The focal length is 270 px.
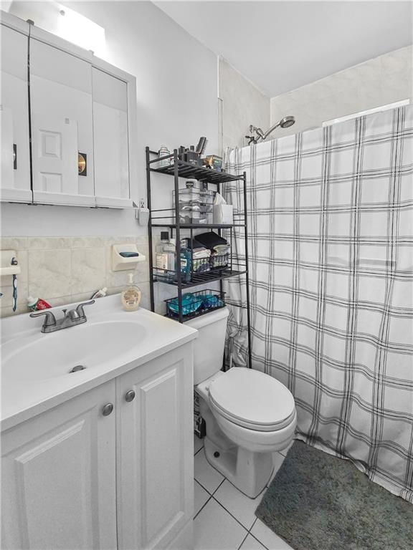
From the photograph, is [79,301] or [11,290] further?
[79,301]

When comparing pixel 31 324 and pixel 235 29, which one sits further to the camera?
pixel 235 29

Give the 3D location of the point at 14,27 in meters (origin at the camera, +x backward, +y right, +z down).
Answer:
(-0.92, -0.65, -0.84)

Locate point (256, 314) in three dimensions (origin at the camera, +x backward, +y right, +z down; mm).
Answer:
(-1781, 329, 263)

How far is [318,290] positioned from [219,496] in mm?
1136

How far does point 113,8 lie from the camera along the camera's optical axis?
3.98ft

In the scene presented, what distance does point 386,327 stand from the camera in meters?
1.30

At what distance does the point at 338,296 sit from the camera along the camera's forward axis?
1.44 meters

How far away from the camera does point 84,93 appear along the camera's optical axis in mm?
1093

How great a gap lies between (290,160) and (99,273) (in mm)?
1210

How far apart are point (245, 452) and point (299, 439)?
0.51m

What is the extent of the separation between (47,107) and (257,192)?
3.79 feet

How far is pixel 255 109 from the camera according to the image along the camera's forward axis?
212 cm

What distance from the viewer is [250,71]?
192 centimetres

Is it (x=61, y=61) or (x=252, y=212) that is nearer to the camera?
(x=61, y=61)

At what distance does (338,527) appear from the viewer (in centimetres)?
114

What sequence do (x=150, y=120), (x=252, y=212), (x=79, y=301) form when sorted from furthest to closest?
1. (x=252, y=212)
2. (x=150, y=120)
3. (x=79, y=301)

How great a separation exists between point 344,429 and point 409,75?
214cm

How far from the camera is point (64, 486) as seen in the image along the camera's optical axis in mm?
680

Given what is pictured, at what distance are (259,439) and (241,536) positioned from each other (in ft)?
1.31

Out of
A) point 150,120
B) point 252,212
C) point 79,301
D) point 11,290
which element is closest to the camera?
point 11,290

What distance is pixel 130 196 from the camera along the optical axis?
4.13 ft

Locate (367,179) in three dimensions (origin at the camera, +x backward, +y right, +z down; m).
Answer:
(-1.31, 0.78, -0.47)
